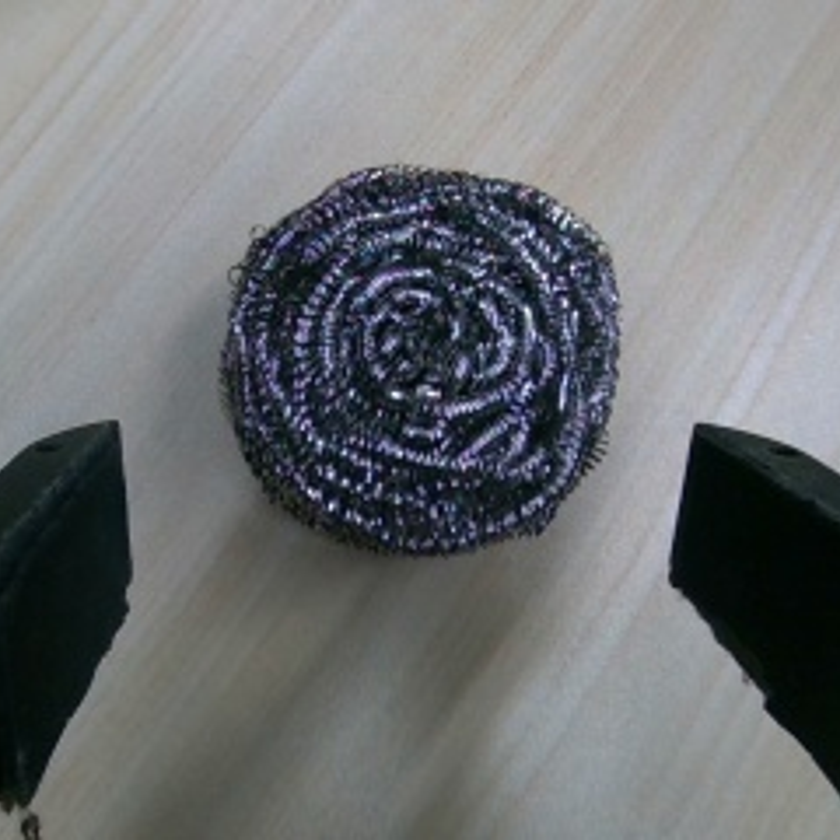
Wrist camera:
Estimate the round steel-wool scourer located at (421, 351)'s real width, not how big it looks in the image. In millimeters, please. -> Probably around 54 mm.
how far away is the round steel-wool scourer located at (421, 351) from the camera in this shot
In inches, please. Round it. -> About 4 in.
